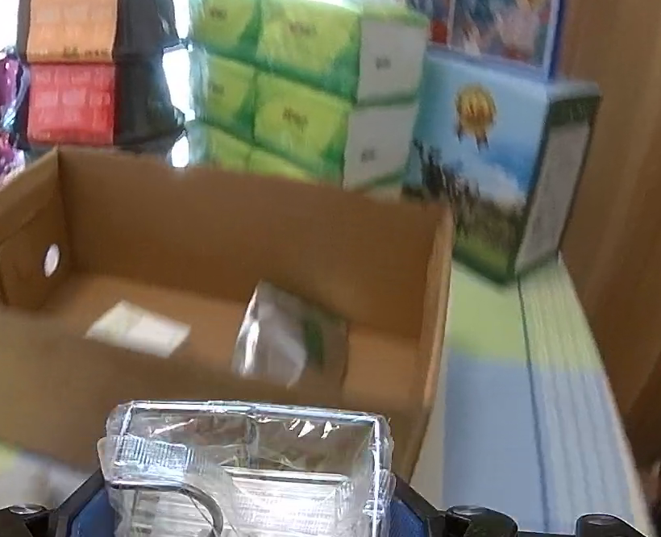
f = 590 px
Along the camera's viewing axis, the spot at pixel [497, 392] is 46.9 centimeters out.
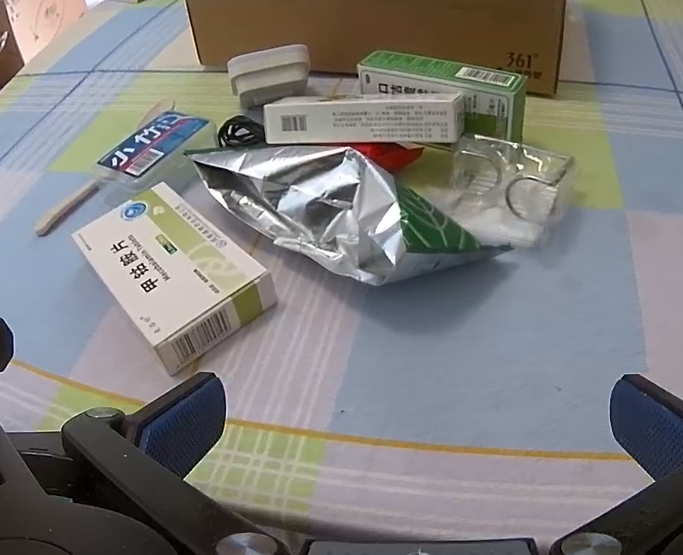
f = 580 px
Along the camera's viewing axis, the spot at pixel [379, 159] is 35.8 centimeters out.
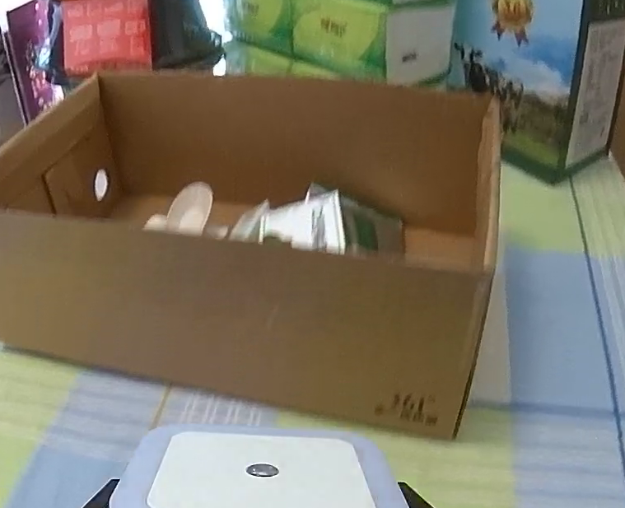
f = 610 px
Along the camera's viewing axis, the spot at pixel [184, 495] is 10.4 centimeters out.
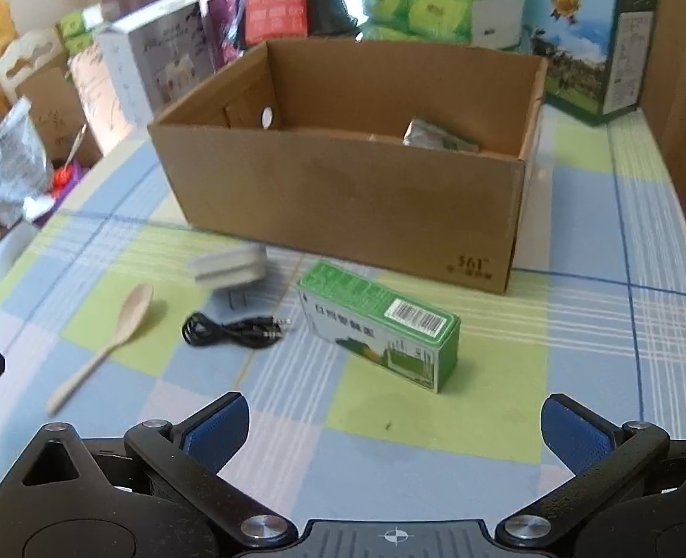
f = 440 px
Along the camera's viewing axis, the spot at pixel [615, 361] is 29.1 centimeters out.
